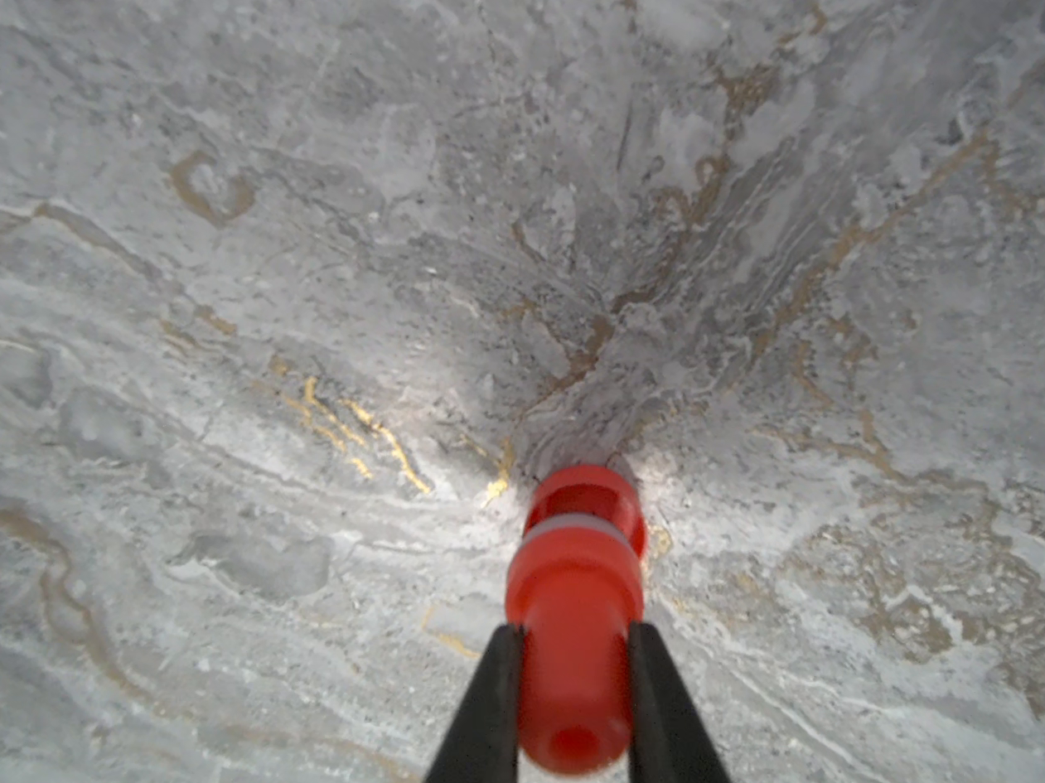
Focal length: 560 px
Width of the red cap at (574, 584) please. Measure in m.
0.021 m.
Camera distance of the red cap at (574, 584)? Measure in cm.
9.4 cm.
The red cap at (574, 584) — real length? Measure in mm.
51 mm.
